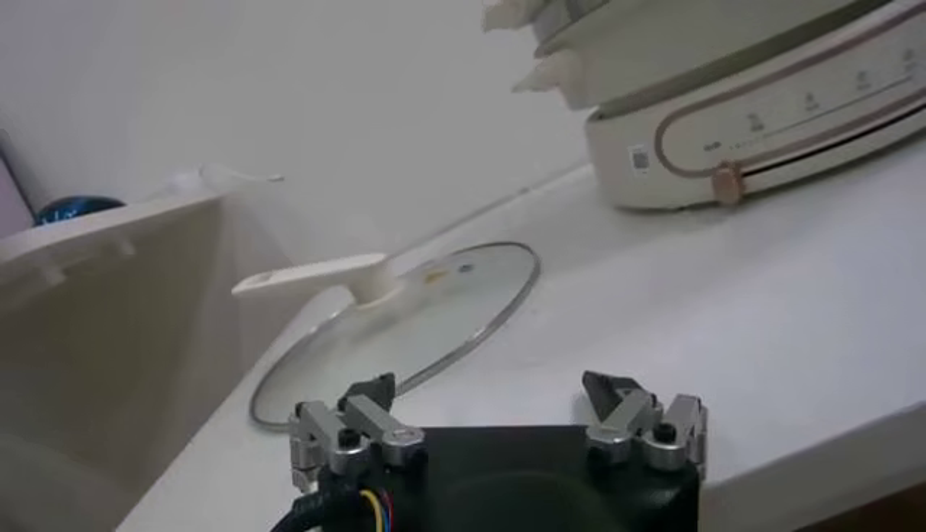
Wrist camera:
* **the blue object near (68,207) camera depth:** 52 cm
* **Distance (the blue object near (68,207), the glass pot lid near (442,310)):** 45 cm
